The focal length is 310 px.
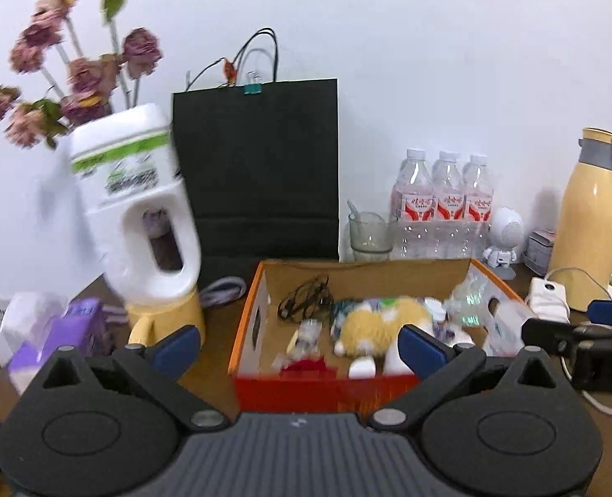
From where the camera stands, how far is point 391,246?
20.82 inches

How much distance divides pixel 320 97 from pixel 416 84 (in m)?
0.212

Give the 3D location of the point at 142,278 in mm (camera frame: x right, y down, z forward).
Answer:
(-177, 32, 303)

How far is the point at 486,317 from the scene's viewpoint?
367mm

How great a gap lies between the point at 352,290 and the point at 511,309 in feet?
0.763

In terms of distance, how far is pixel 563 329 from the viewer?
0.118 m

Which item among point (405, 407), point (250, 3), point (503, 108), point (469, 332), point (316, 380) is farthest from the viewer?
point (503, 108)

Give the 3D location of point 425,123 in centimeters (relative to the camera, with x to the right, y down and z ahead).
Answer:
(21.6, -22.5, 50.2)

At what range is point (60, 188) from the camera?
0.546 meters

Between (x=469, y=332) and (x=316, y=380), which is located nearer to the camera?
(x=316, y=380)

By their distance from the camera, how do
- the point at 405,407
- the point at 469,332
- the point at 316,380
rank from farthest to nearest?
the point at 469,332, the point at 316,380, the point at 405,407

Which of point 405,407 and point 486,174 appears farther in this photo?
point 486,174

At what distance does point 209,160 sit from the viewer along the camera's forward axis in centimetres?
43.3

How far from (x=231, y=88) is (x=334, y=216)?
0.246 meters

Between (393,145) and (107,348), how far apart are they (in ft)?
1.808

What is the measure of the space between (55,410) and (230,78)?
482mm

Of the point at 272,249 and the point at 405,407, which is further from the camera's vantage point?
the point at 272,249

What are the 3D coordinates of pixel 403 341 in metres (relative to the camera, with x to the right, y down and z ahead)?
(0.043, 0.041, 0.129)

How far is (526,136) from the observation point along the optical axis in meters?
0.493

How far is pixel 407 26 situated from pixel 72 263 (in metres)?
0.899

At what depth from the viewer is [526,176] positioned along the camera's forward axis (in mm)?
524

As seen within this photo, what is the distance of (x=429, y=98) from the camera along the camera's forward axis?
48.3 centimetres

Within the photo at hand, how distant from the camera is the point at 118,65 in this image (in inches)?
12.41
